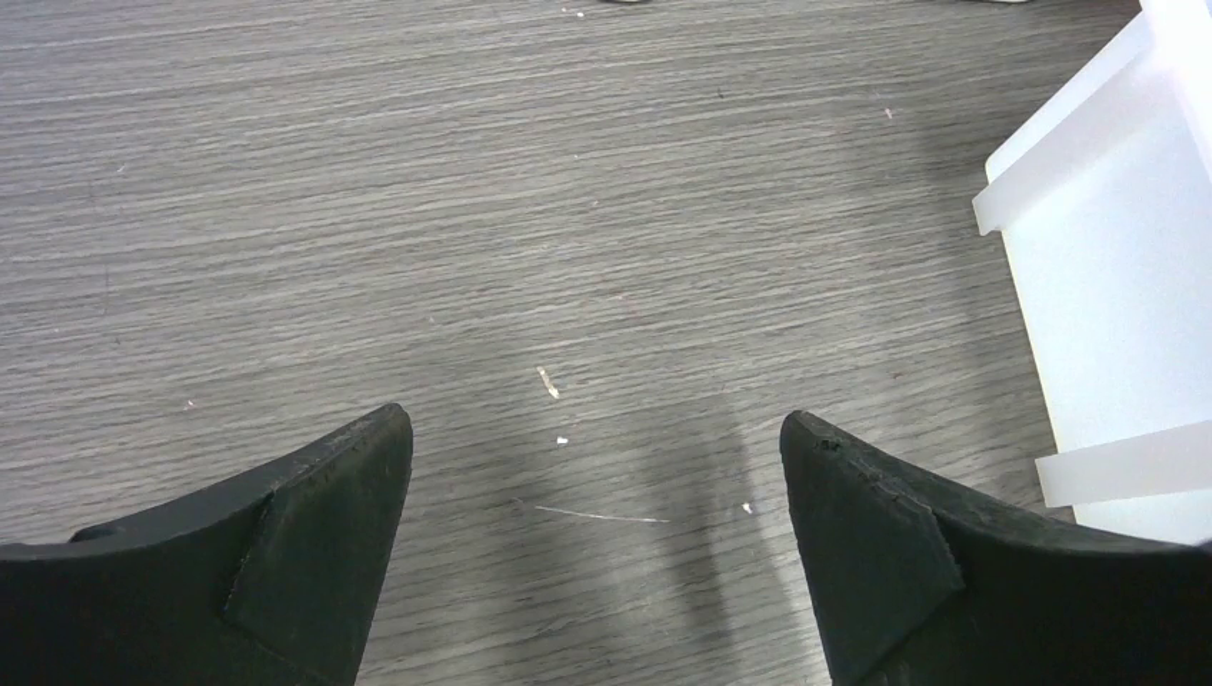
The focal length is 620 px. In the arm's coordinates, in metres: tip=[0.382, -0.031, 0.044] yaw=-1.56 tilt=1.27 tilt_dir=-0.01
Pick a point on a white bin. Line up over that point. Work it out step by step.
White bin: pixel (1096, 199)
Spot straight below the gripper: (591, 448)
Gap right in the picture ~ 0.136 m
Gap up in the picture ~ 0.060 m
Picture right, in the arm's axes = (cos(yaw), sin(yaw)) = (cos(-1.56), sin(-1.56)) = (0.011, -1.000)
Picture up, in the arm's axes = (-sin(yaw), cos(yaw)) = (1.000, 0.011)
Move = gap right * picture right + gap up * picture up = 0.136 * (0.011, -1.000) + 0.060 * (1.000, 0.011) = (0.061, -0.135) m
New position = tip + move = (0.382, -0.031) + (0.061, -0.135) = (0.443, -0.166) m
Length of the move = sqrt(0.061**2 + (-0.135)**2) = 0.148 m
Already lined up (within 0.02 m)? 0.148 >= 0.02, so no
